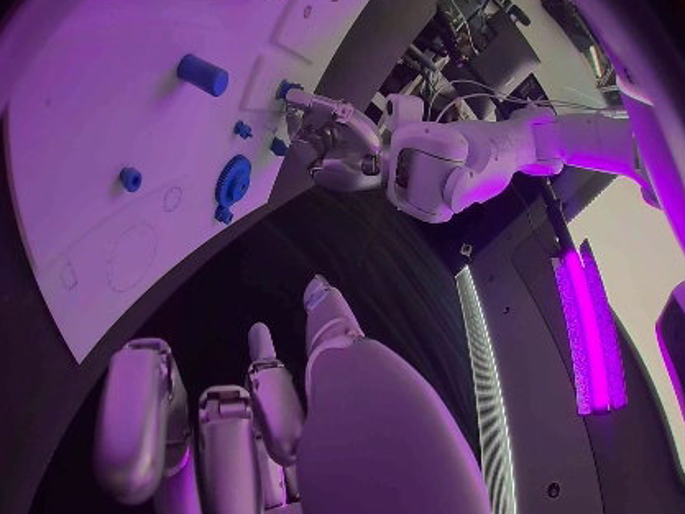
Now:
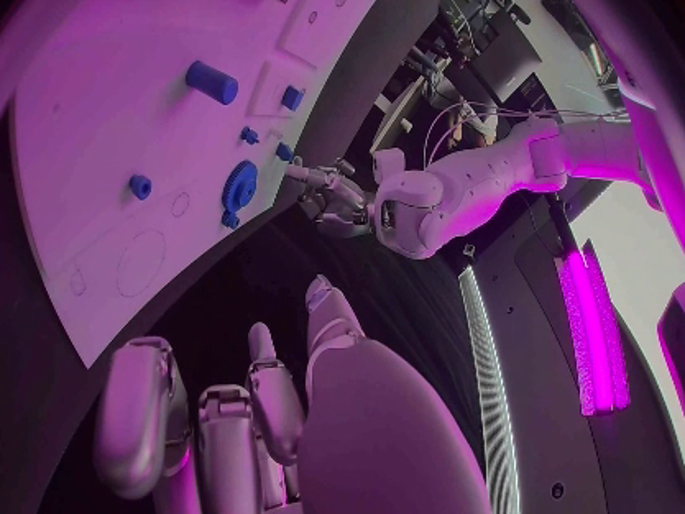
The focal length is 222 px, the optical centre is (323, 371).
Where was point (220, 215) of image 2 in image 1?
[214, 210]
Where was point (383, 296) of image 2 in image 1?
[380, 295]
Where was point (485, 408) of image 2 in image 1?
[482, 411]
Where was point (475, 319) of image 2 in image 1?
[472, 319]
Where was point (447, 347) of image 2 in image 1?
[444, 347]
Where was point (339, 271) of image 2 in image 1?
[336, 270]
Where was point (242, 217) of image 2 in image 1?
[236, 212]
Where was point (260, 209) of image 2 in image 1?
[254, 205]
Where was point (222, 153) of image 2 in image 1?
[215, 147]
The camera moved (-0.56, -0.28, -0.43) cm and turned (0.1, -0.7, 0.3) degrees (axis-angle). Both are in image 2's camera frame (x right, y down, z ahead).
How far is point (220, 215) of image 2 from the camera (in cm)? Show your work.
Same point in image 1: (214, 210)
Lens distortion: too large to triangulate
Depth: about 25.5 cm
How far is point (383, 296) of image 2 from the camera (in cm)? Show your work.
Same point in image 1: (380, 295)
Lens distortion: too large to triangulate
Depth: about 116.9 cm
